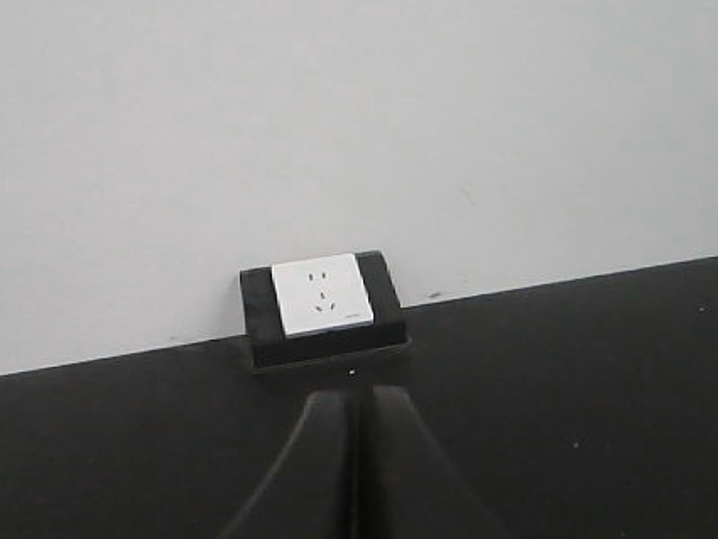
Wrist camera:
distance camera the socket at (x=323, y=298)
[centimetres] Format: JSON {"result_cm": 79.2}
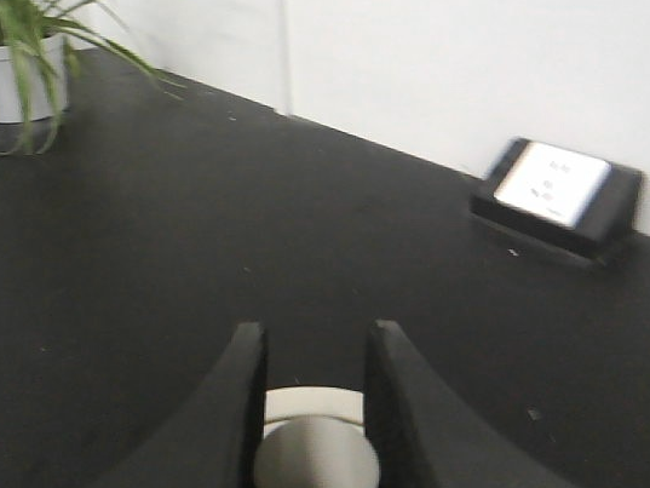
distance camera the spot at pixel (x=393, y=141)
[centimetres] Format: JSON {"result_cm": 86.7}
